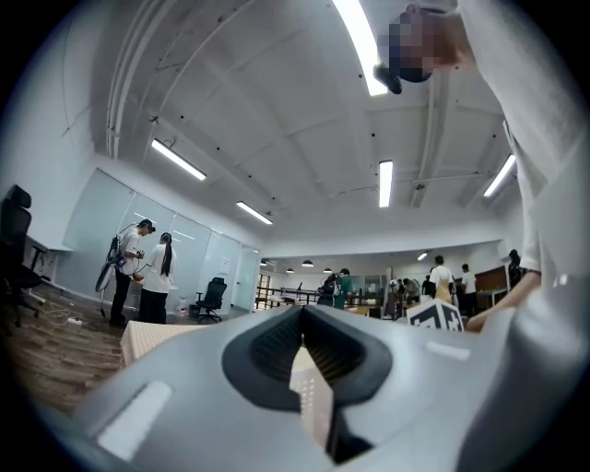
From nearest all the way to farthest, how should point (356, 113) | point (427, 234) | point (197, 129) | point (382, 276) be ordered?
point (356, 113), point (197, 129), point (427, 234), point (382, 276)

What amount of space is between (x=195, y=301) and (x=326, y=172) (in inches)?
164.97

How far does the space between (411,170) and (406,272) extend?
4.024 meters

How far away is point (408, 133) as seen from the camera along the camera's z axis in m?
1.695

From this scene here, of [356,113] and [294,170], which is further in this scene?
[294,170]

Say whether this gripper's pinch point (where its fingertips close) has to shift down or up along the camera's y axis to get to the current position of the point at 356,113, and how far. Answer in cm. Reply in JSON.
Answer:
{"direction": "up", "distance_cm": 192.7}

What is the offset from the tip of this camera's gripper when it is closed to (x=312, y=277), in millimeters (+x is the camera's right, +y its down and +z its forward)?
(555, 1505, 4868)

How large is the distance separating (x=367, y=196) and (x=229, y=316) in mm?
5007

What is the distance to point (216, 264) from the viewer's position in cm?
335.4

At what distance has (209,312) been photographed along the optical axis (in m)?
2.661

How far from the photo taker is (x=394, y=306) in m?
2.439

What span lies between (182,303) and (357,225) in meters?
4.860

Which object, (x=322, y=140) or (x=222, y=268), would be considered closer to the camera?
(x=322, y=140)

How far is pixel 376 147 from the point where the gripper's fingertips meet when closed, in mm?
3046

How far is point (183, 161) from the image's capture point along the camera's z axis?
1822 mm

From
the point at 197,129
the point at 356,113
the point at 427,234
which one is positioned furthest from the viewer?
the point at 427,234

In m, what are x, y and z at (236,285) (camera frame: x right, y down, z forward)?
(-2.155, 1.778, 4.495)

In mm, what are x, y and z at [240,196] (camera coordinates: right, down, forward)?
(-1771, -1176, 4010)

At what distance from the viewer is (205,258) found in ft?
10.211

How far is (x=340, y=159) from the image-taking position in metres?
2.660

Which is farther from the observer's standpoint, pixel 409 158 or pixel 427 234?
pixel 427 234

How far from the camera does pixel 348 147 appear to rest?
2380 millimetres

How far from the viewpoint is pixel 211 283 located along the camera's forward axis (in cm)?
305.7

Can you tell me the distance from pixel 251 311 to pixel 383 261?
503.8 cm

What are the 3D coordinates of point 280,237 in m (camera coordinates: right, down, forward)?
(-0.598, 0.087, 4.841)

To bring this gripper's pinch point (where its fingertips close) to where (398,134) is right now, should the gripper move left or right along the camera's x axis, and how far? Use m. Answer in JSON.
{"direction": "right", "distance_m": 1.751}

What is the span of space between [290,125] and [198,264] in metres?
3.613
